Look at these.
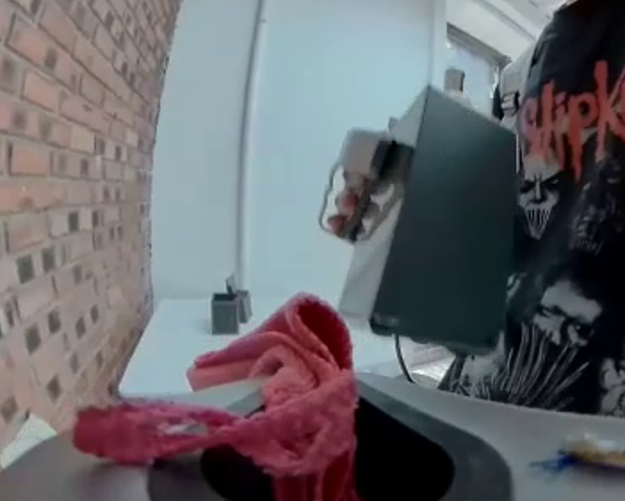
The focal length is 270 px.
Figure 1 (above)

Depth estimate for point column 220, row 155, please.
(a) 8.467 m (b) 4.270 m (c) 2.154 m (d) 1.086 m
(d)
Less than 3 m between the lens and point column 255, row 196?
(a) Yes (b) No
(a)
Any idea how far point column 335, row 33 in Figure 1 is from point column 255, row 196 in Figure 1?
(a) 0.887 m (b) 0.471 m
(a)
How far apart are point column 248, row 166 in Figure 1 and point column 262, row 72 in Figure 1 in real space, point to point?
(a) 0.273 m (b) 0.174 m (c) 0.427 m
(c)
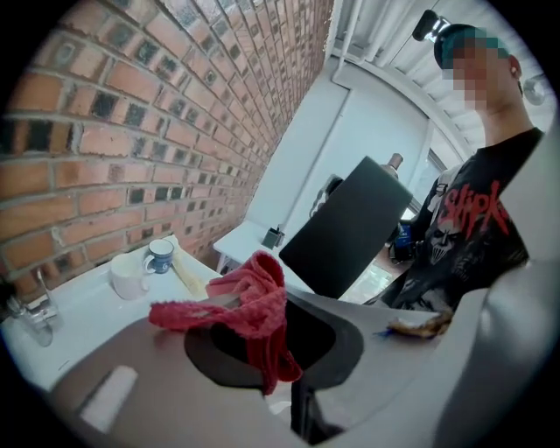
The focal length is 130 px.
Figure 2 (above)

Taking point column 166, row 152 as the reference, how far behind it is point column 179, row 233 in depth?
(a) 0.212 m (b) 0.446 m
(a)
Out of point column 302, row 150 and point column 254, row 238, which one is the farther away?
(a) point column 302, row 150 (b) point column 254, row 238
(a)
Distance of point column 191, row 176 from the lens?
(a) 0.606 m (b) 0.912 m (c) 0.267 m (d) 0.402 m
(d)
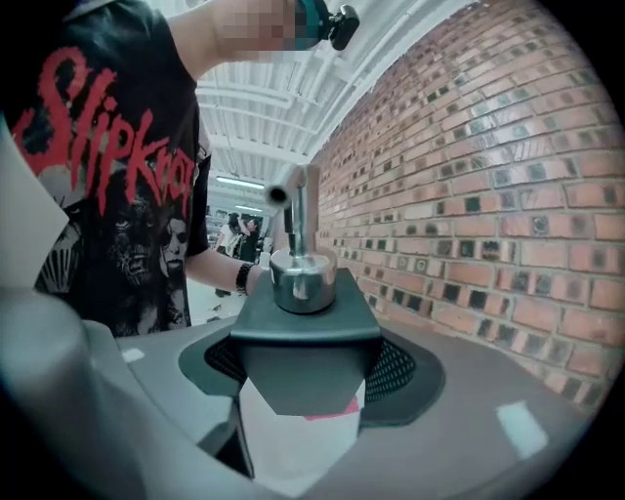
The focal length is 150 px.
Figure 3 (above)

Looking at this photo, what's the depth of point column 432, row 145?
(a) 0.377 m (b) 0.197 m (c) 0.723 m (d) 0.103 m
(a)
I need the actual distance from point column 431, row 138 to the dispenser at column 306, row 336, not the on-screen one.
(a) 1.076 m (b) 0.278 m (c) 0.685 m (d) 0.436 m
(c)
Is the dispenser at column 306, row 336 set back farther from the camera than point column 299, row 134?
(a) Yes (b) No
(b)
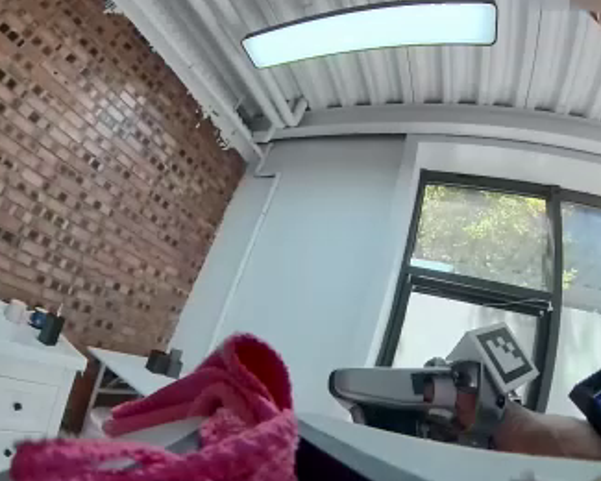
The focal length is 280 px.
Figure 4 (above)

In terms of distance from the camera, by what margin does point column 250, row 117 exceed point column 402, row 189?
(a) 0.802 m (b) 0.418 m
(a)
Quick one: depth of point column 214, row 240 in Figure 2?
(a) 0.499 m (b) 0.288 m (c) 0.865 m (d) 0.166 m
(c)
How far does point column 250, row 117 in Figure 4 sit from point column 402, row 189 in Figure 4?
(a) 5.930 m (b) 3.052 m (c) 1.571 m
(c)
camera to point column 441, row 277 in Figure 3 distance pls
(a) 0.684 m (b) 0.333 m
(b)
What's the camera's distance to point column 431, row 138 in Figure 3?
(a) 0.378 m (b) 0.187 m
(a)
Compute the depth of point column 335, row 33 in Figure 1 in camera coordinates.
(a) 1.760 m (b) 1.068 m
(b)
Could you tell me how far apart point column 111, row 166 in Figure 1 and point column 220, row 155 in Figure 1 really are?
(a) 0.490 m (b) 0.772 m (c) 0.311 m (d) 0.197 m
(a)
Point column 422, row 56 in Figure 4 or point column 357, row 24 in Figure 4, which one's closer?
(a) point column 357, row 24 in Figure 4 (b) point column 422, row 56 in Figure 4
(a)
